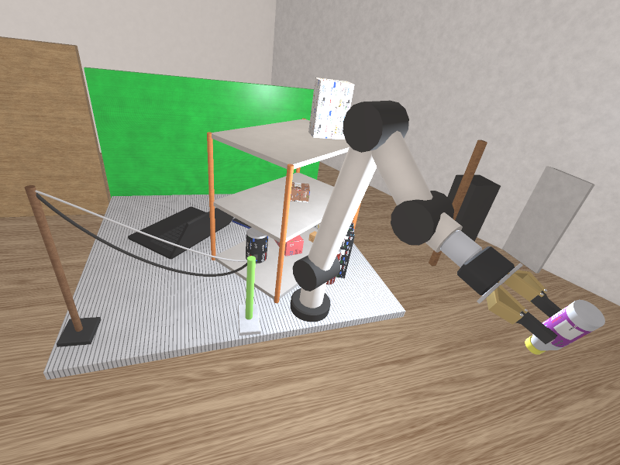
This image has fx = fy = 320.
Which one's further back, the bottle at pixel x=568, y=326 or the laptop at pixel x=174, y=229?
the laptop

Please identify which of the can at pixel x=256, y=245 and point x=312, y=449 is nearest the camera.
the can at pixel x=256, y=245

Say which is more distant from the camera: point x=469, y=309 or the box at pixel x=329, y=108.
point x=469, y=309

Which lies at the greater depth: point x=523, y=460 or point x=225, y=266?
point x=523, y=460

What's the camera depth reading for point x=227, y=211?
approximately 97.3 cm

